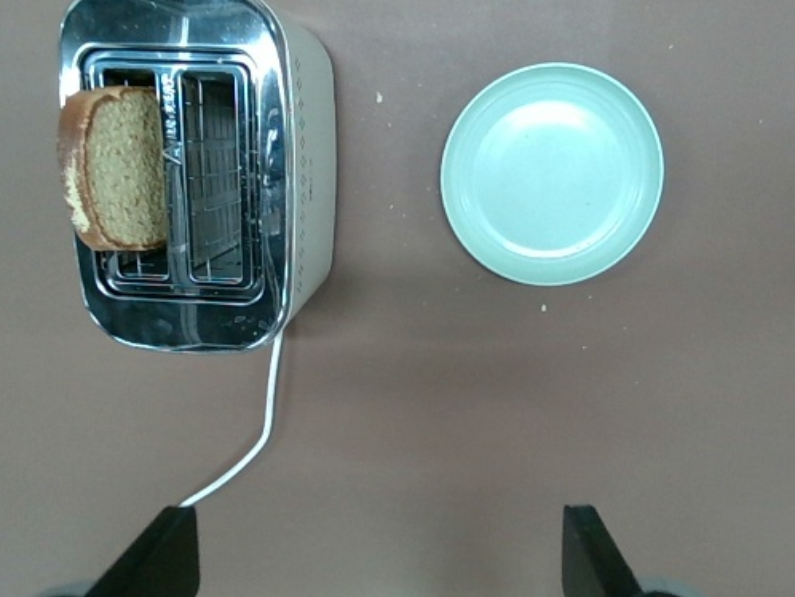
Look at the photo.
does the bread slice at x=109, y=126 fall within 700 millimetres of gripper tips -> yes
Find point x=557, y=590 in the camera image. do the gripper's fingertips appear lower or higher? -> higher
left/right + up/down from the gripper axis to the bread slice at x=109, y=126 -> 183 millimetres to the left, 140 millimetres up
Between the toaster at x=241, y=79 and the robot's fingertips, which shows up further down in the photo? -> the robot's fingertips
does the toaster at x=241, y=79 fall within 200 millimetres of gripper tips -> no
